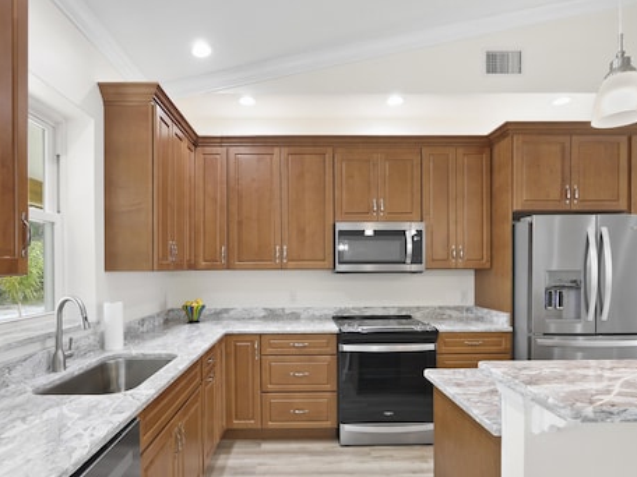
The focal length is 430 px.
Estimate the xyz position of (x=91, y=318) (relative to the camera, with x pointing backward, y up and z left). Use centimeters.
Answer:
(-244, -47, 133)

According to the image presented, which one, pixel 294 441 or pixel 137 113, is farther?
pixel 294 441

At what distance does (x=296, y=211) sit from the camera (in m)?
3.84

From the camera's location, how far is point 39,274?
2.31 metres

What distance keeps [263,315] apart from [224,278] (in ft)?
1.72

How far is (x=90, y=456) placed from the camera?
3.66 feet

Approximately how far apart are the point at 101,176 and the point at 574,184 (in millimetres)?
3471

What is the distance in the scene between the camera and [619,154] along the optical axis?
11.8 ft

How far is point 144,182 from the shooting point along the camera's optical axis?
2669 millimetres

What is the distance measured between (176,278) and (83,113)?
1936 millimetres

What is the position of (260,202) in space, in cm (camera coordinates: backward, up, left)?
(-383, 30, 52)

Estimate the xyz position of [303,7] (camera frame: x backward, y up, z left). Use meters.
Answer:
(-2.89, 1.45, 0.10)

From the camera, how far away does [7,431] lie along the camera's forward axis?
1.22 m

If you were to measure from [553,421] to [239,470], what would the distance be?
2397mm

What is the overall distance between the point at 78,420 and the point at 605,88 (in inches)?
95.9

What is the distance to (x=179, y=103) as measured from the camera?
3805 mm

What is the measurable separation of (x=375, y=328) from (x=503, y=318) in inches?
42.0

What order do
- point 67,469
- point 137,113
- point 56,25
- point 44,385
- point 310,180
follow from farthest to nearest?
point 310,180
point 137,113
point 56,25
point 44,385
point 67,469

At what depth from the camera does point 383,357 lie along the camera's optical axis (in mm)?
3382

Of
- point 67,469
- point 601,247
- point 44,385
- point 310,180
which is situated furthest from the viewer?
point 310,180

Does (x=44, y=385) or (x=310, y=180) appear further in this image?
(x=310, y=180)

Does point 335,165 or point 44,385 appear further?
point 335,165

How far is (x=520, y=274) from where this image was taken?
3.42 metres
